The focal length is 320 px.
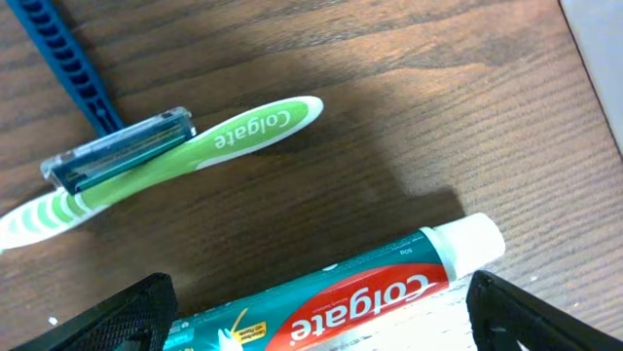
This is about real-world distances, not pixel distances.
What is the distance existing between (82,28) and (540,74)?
17.4 centimetres

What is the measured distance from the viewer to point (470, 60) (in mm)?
122

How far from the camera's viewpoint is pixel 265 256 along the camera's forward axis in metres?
0.12

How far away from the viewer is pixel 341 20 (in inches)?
4.66

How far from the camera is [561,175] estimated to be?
125mm

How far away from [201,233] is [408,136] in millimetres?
86

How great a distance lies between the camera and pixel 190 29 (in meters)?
0.12

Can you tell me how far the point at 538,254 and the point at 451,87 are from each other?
7.6 centimetres

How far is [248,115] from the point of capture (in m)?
0.11

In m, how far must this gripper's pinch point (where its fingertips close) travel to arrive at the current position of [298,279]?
0.01

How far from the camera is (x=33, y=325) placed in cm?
11.5

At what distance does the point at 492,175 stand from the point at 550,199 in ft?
0.09

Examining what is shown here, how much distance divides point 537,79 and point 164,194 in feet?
0.49

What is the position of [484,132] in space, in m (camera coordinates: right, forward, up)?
(0.066, 0.123, 0.017)

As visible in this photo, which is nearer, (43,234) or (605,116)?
(43,234)

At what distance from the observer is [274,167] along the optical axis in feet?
0.39

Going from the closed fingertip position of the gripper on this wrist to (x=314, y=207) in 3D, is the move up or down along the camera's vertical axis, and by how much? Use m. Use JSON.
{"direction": "up", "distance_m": 0.022}

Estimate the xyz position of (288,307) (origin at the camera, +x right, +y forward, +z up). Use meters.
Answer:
(-0.008, 0.103, -0.043)

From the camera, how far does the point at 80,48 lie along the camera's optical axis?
10.9 cm

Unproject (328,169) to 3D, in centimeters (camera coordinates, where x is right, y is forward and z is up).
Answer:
(0.5, 12.0, 0.3)

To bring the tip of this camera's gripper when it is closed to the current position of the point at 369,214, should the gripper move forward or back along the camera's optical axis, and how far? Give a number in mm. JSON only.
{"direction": "forward", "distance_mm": 26}

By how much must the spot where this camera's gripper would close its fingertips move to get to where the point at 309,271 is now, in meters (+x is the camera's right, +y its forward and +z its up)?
(-0.001, 0.025, -0.002)

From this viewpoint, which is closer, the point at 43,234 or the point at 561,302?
the point at 43,234
